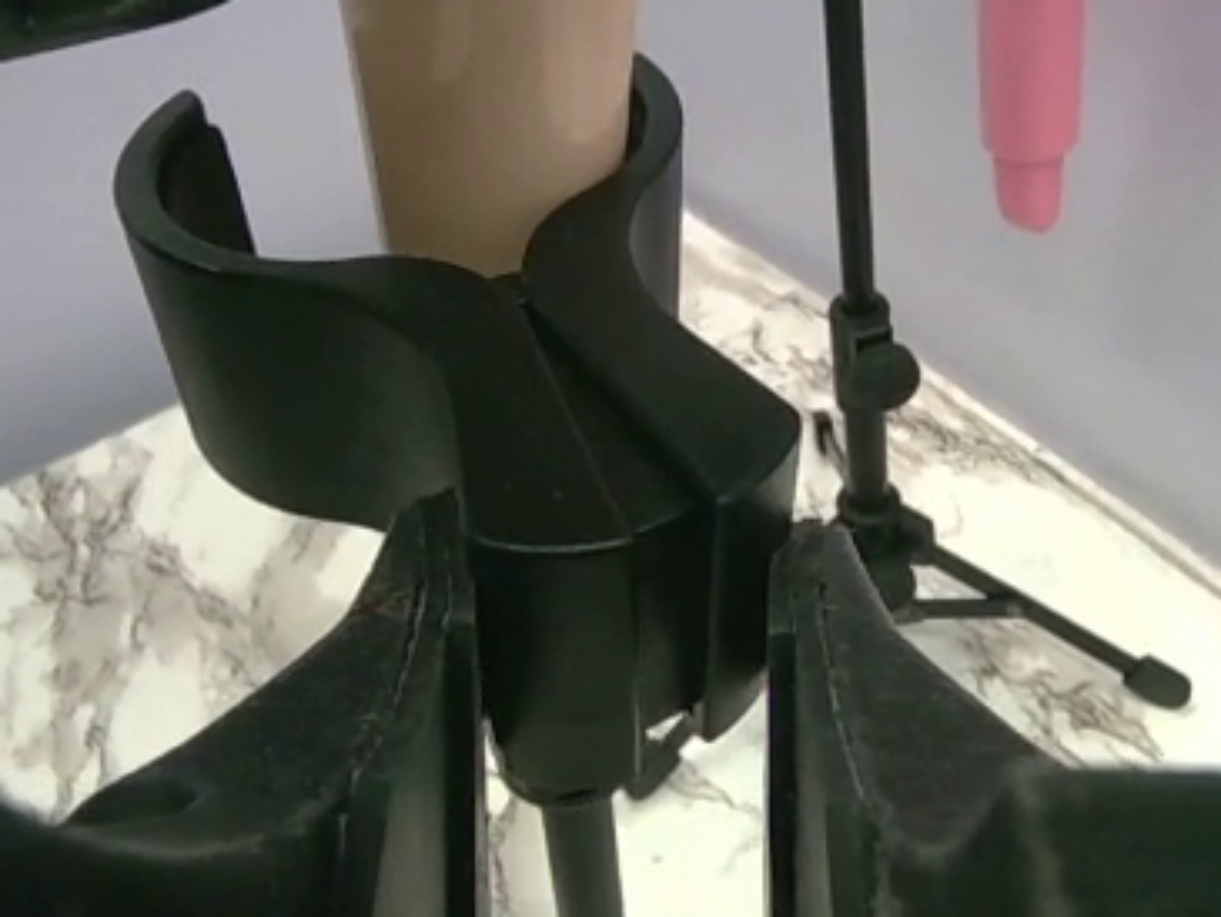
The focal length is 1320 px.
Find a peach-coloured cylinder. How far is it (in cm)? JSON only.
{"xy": [490, 5], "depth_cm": 13.4}
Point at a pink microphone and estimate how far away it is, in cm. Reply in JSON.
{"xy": [1042, 128], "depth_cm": 42.1}
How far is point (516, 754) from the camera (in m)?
0.13
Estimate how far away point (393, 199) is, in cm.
15.4
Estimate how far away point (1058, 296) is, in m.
0.53
